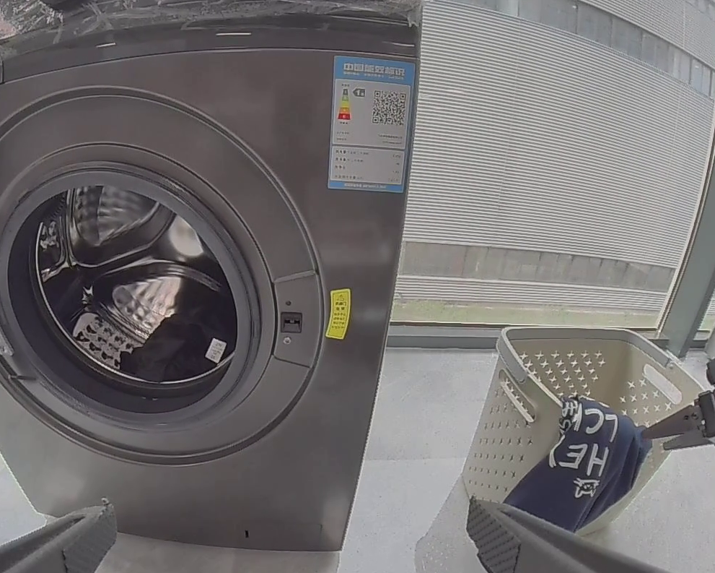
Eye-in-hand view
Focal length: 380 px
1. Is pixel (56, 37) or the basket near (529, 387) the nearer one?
pixel (56, 37)
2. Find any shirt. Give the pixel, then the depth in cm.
(587, 468), 43.2 centimeters
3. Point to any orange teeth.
Orange teeth not found
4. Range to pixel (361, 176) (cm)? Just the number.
31.9
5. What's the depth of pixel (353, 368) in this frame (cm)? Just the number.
39.6
